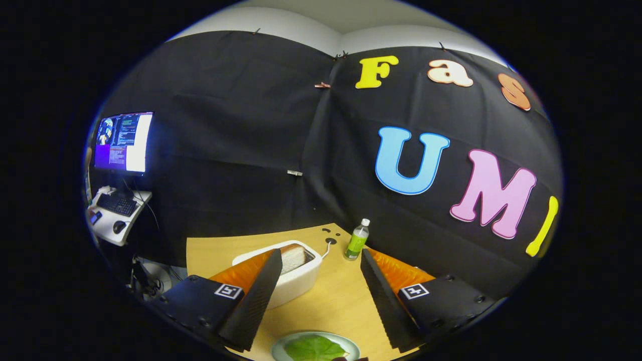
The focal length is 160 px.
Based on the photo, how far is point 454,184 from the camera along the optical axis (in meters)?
0.47

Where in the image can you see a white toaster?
(295, 284)

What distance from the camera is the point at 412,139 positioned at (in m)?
0.60

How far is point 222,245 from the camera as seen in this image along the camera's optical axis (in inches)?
19.42

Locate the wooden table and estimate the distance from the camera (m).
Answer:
(331, 301), 0.377 m

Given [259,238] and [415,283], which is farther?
[259,238]

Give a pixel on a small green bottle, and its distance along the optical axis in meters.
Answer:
(356,240), 0.578 meters

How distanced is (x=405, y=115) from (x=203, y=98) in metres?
1.00

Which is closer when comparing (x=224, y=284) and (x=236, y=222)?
(x=224, y=284)

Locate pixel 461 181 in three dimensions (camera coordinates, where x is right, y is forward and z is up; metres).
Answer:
(0.500, 0.454, 0.023)

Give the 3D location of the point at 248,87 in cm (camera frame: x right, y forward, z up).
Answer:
(-42.7, 67.6, 63.1)

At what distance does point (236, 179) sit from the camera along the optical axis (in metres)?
0.82

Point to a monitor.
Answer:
(123, 142)

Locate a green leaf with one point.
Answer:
[313,349]

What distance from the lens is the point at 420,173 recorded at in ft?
1.92

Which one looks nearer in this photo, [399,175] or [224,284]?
[224,284]

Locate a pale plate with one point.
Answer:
[351,345]

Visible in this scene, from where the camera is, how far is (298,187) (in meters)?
1.08

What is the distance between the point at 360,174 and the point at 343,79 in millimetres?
777

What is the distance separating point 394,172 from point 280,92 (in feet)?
2.70

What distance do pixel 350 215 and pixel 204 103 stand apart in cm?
105.9

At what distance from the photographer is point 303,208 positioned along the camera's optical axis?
108.5 centimetres

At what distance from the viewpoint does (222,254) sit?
44.5 centimetres
